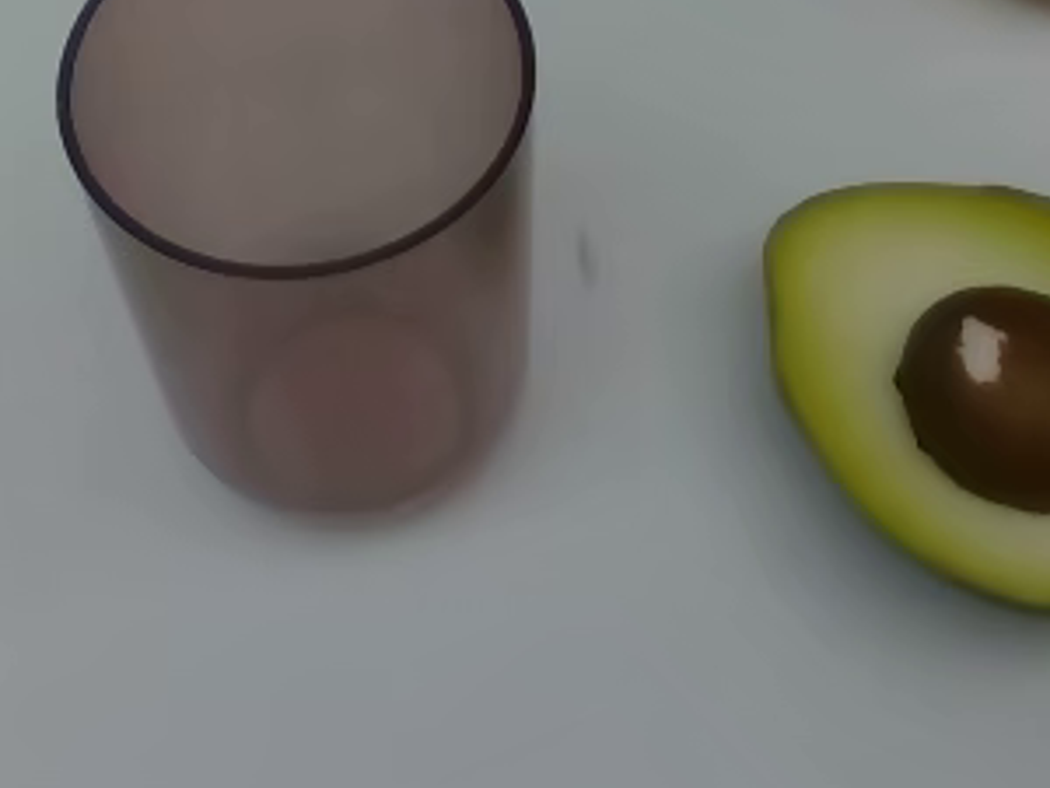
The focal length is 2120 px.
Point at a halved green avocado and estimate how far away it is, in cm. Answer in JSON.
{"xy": [1027, 390], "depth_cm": 34.0}
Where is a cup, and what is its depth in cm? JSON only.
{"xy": [295, 82], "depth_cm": 37.3}
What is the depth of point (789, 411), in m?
0.36
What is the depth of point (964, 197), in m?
0.38
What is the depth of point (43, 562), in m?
0.38
